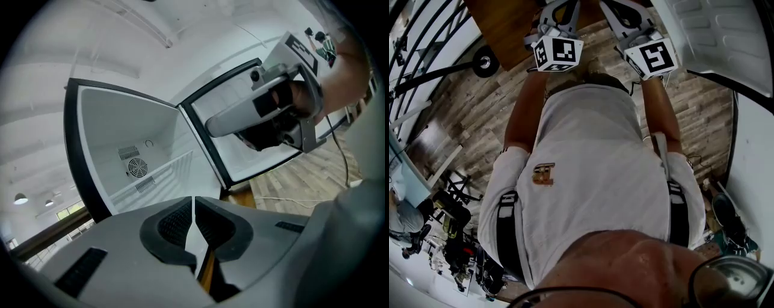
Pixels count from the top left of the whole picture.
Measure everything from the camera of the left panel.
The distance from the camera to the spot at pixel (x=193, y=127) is 41.5 centimeters.
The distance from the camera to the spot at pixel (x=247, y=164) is 35.9 centimeters.
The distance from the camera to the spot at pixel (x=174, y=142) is 47.0 centimeters.
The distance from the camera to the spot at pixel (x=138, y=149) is 41.0 centimeters.
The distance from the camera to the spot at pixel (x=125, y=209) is 24.8 centimeters.
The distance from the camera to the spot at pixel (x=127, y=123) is 27.1 centimeters.
